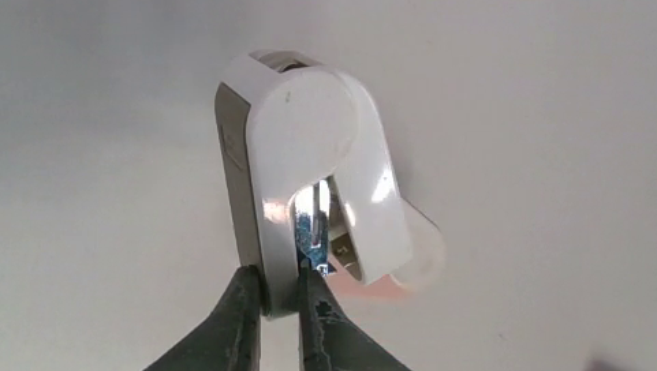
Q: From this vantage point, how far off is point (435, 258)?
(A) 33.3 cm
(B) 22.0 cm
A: (B) 22.0 cm
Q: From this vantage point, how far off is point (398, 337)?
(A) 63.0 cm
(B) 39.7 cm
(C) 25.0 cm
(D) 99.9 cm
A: (C) 25.0 cm
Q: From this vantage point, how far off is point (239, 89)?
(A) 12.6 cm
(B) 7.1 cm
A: (A) 12.6 cm
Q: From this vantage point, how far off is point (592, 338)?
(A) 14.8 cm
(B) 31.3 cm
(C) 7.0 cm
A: (B) 31.3 cm
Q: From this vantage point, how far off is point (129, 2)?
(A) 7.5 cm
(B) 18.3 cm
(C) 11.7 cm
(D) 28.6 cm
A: (B) 18.3 cm
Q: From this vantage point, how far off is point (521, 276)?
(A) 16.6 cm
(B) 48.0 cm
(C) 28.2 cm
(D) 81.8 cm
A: (C) 28.2 cm
